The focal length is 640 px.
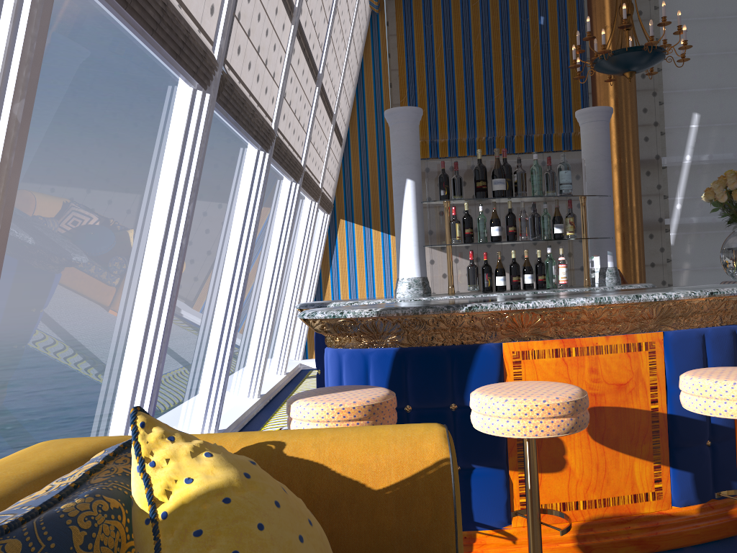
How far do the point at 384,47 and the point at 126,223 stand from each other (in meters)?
15.6

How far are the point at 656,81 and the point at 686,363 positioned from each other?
7.69m

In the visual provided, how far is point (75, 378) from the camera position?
68.5 feet

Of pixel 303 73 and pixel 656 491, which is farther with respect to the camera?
pixel 303 73

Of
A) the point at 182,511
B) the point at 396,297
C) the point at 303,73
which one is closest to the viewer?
the point at 182,511

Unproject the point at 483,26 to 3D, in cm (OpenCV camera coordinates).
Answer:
(143, -363, 903)

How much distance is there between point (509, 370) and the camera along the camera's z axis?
8.41 ft

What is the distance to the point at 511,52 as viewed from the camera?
9025 millimetres

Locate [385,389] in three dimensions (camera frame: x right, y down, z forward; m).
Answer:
(0.01, 0.38, 2.30)

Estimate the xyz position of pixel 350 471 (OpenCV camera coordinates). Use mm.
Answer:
(-65, 392, 1327)

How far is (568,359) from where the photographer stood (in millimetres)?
2588

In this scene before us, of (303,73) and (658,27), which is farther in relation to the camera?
(658,27)

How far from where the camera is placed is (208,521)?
88cm

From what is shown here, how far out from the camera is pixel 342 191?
362 inches

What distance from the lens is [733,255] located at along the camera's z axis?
116 inches

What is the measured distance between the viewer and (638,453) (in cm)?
264

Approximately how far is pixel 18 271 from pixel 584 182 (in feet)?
66.4

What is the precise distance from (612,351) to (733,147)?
7825 millimetres

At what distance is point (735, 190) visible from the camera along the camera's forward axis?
2.90 meters

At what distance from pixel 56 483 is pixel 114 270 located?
22325 mm

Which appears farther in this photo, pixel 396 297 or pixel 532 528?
pixel 396 297

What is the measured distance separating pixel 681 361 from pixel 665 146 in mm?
7510

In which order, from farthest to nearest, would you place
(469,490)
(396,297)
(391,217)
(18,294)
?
(18,294)
(391,217)
(396,297)
(469,490)
